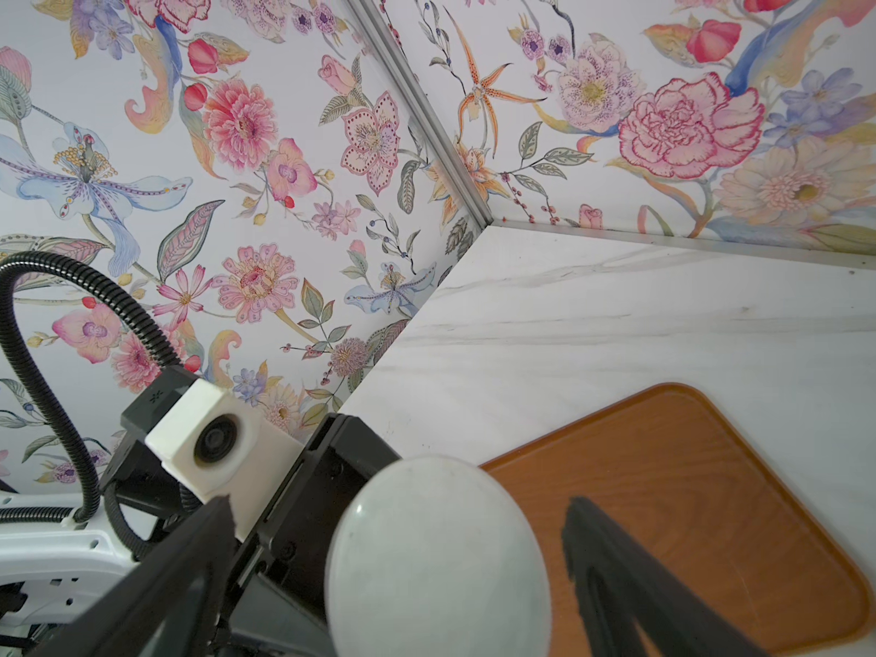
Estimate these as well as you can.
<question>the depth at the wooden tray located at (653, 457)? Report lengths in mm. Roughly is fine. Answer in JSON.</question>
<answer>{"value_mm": 397}</answer>
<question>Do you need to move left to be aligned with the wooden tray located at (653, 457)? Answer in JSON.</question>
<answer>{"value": false}</answer>
